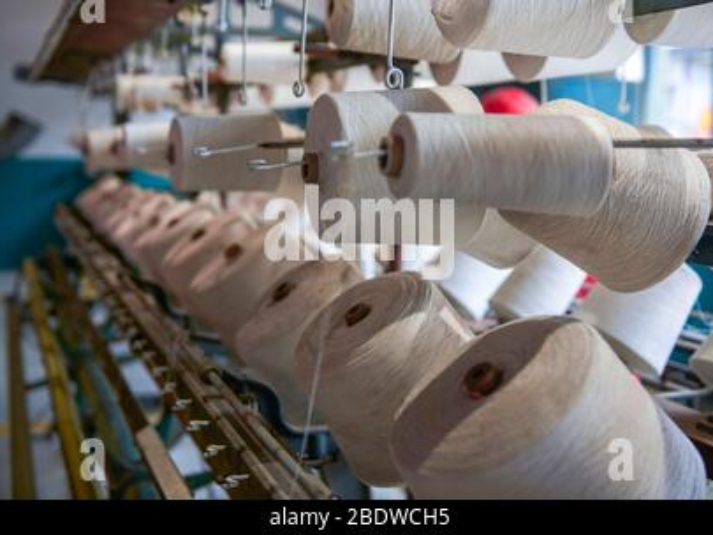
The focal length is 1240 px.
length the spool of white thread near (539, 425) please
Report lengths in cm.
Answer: 19.0
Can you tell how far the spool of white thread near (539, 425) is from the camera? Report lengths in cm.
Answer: 79.8
